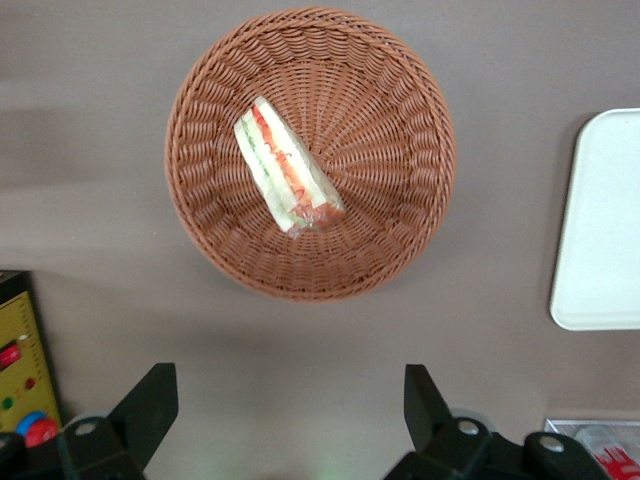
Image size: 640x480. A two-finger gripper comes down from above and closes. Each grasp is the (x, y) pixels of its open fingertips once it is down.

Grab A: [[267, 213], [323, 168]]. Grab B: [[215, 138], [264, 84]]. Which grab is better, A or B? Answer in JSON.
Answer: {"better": "A", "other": "slips"}

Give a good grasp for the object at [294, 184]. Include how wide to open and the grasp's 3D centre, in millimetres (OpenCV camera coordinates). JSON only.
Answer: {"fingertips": [[255, 203], [319, 154]], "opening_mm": 74, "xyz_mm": [-33, -59, 350]}

